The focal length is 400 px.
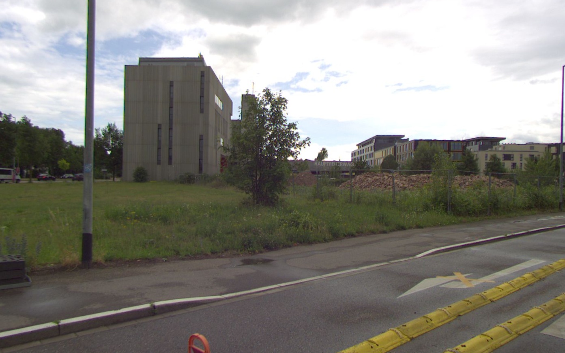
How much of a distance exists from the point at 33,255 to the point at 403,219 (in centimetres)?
1080

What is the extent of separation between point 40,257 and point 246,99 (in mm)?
13348

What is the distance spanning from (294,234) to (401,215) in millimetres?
6842

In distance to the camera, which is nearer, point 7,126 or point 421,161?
point 7,126

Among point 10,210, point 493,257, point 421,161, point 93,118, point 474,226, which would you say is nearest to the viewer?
point 93,118

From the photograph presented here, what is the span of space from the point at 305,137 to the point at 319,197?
767 cm

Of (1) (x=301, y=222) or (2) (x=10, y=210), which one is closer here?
(1) (x=301, y=222)

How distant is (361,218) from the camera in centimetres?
1288

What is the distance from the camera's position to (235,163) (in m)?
18.5

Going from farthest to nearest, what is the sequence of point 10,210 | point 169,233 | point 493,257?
point 10,210, point 169,233, point 493,257

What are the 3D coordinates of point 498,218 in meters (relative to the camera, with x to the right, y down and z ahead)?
(8.92, 1.68, 17.01)

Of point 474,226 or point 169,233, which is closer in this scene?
point 169,233

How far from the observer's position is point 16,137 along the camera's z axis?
6046cm

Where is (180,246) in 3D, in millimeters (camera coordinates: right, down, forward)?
(-1976, 1306, 7706)

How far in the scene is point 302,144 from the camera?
1812cm

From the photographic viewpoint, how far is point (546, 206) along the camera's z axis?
76.3 feet

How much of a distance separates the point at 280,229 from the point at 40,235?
5.25 metres

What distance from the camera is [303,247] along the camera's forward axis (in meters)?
9.12

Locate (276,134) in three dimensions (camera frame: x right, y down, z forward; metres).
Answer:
(-0.28, -1.76, 17.68)

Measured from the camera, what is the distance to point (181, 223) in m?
11.7

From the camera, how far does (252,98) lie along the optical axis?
18179 millimetres

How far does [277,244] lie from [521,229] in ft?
30.2

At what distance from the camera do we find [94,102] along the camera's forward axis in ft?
20.5
